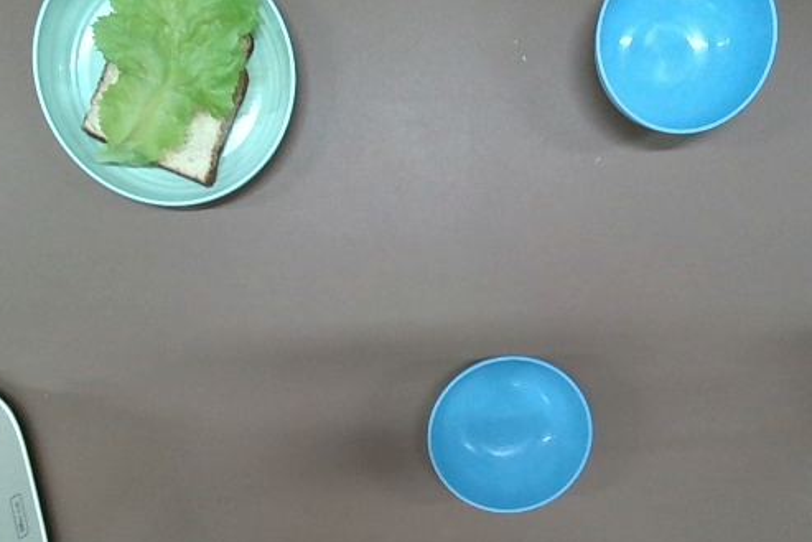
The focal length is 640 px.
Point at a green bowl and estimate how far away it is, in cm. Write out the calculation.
Position in the image: (68, 61)
Edges: (35, 75), (295, 75)
Size in the image = 295 - 35 = 260 px
Real size: about 19.7 cm
Depth = focal length * real size / size in the image = 640 * 19.7 / 260 = 48.5 cm
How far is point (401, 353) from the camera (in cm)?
55.3
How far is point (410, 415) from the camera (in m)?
0.56
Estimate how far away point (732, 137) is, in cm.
52.3
